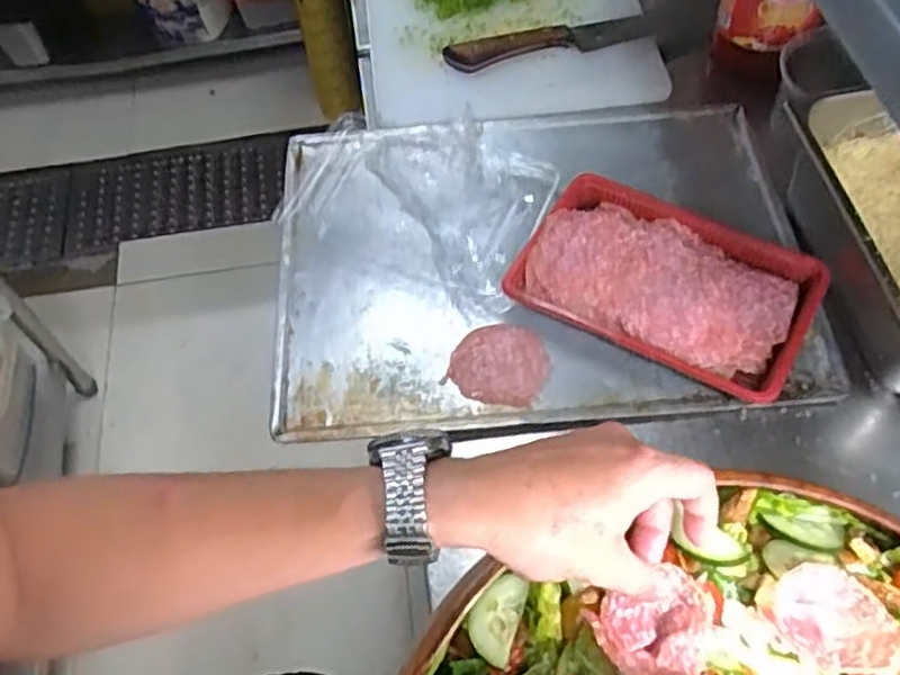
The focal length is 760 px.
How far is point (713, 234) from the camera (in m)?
0.620
